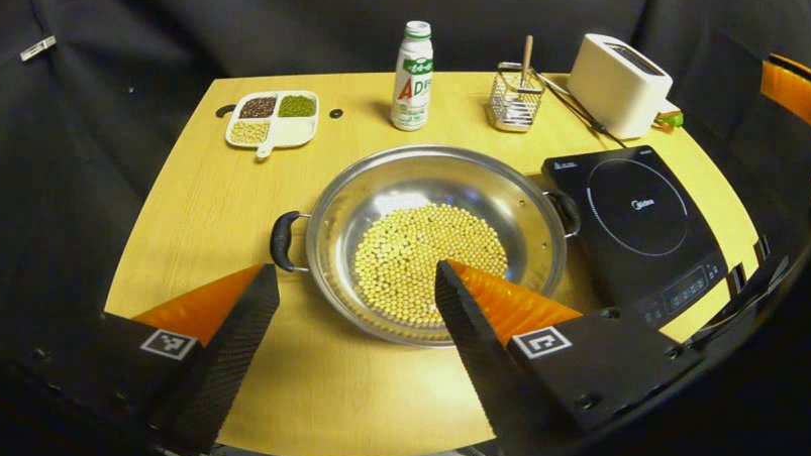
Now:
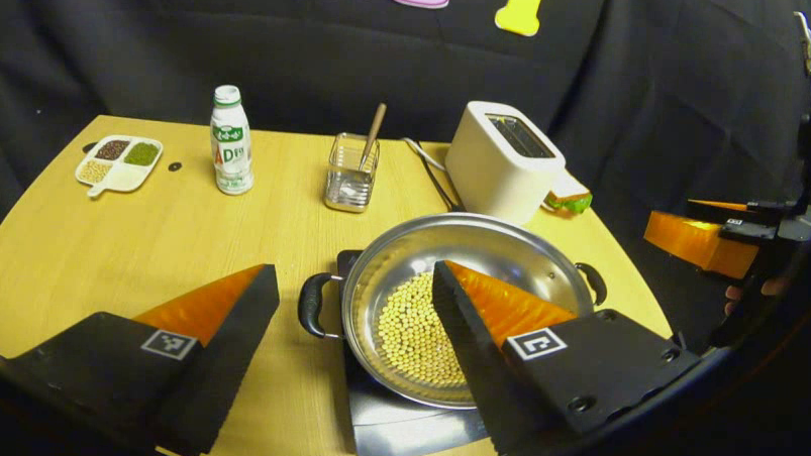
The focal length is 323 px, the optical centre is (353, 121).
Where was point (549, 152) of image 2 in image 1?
[660, 72]
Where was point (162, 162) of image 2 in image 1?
[322, 111]
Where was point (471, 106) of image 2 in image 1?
[589, 37]
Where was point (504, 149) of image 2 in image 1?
[634, 70]
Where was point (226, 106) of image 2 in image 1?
[419, 38]
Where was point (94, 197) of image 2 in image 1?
[263, 158]
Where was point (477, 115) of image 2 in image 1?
[599, 44]
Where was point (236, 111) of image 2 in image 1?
[428, 43]
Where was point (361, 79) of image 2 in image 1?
[478, 21]
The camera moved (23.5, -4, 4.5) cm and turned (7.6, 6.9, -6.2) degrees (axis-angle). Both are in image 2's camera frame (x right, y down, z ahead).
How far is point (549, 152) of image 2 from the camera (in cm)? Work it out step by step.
Match in image 1: (660, 72)
Lens distortion: too large to triangulate
Depth ≈ 45.3 cm
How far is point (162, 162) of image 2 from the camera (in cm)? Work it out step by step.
Match in image 1: (322, 111)
Lens distortion: too large to triangulate
Depth ≈ 54.8 cm
